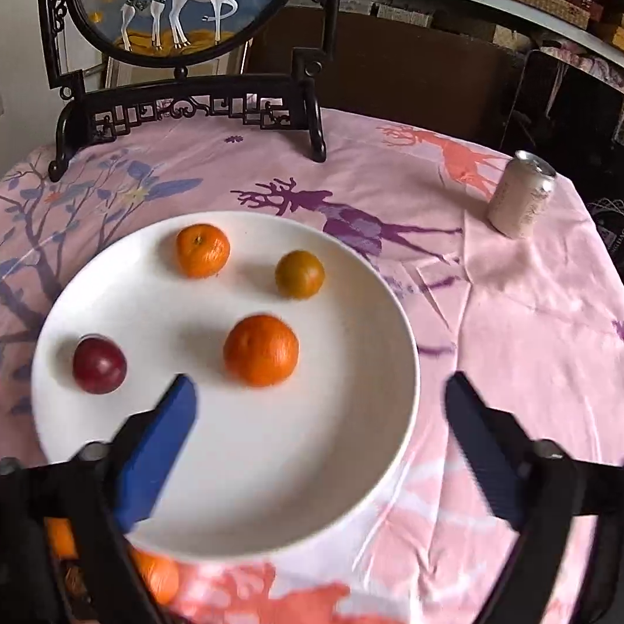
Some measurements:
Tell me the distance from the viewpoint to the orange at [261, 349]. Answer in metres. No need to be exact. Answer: 0.20 m
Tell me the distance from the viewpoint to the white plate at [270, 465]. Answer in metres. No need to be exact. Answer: 0.19 m
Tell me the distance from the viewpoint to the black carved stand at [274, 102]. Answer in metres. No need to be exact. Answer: 0.46 m
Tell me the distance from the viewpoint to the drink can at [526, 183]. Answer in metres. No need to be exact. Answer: 0.33 m
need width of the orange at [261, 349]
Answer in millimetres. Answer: 43 mm
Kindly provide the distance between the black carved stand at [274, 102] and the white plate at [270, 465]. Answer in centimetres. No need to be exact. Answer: 45 cm
